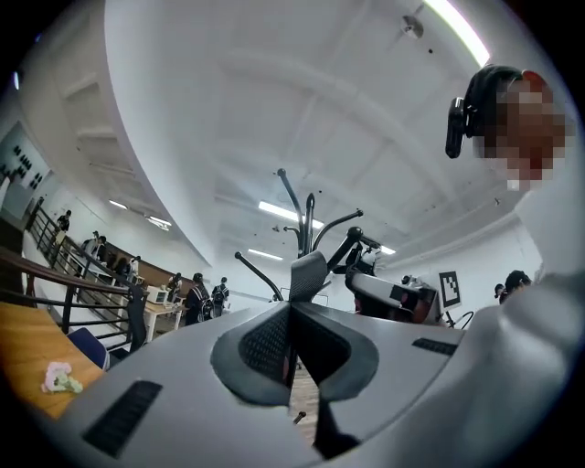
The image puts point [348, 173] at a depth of 2.4 meters.
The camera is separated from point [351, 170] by 2.4 meters.
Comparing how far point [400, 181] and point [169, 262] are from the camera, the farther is point [169, 262].
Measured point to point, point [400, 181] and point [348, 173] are 1.1 meters apart.
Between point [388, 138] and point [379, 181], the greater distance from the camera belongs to point [379, 181].
